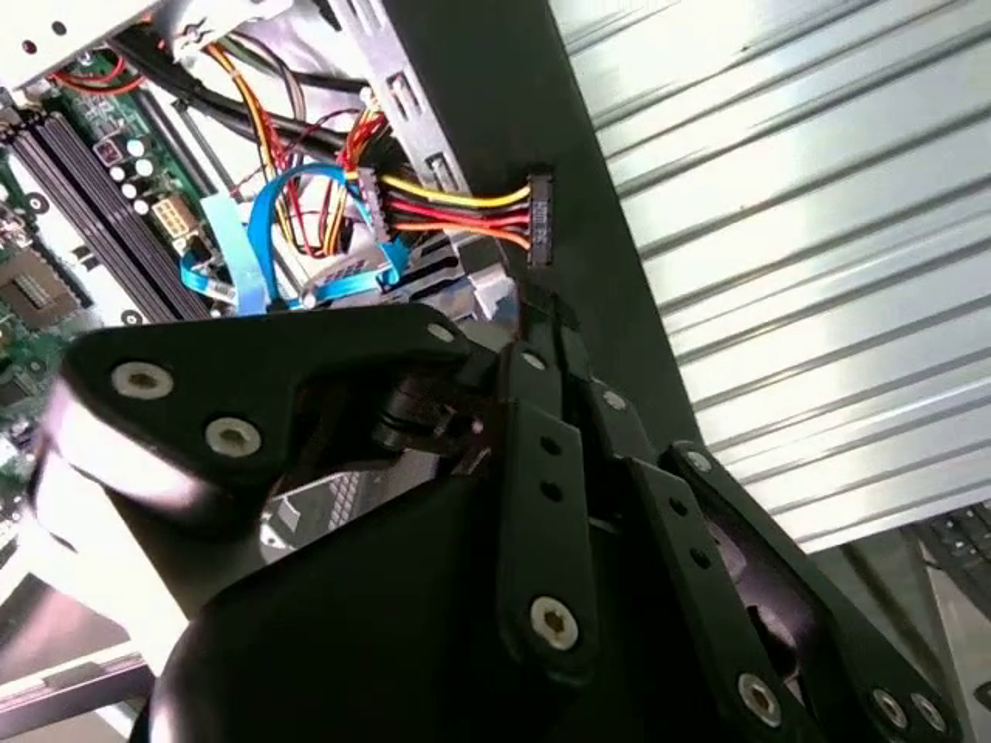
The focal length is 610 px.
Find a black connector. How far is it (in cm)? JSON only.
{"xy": [542, 184], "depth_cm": 15.5}
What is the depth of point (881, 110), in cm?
32.0
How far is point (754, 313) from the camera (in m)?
0.381
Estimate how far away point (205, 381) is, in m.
0.076
